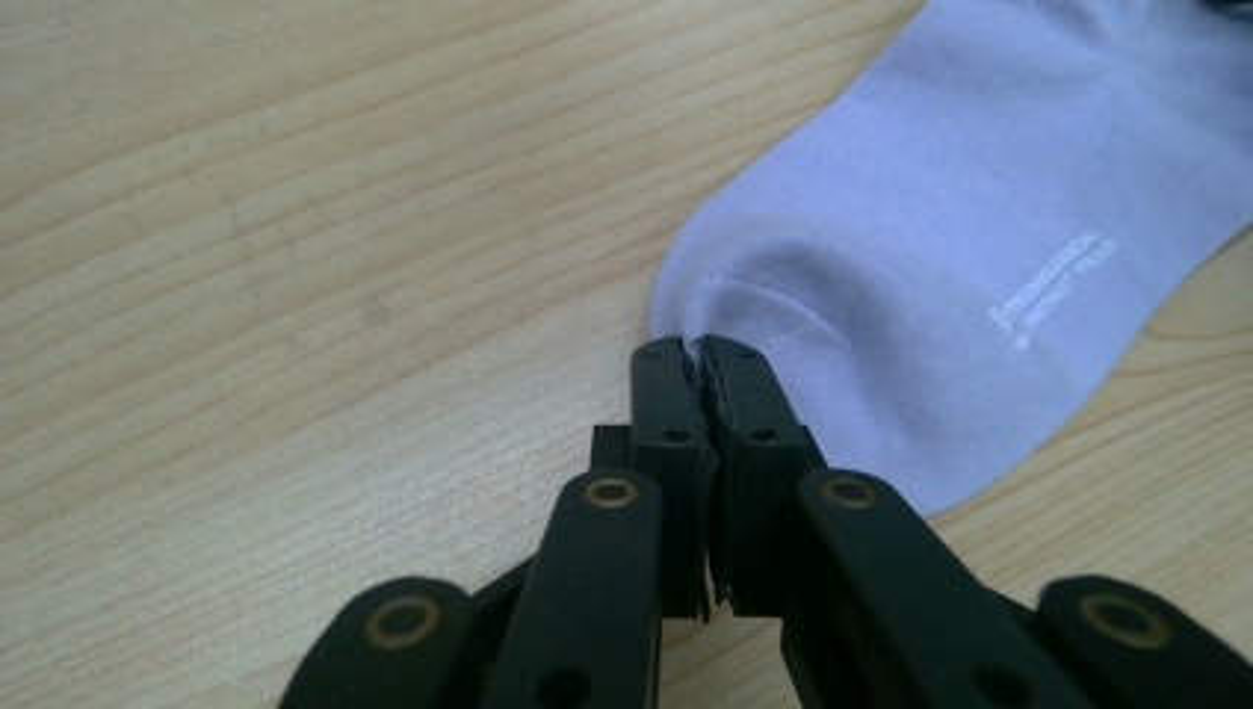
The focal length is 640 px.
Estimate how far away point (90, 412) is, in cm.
12.2
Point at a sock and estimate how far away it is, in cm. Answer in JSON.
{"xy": [941, 255], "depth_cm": 12.3}
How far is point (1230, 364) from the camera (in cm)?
13.4
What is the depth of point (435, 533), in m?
0.117
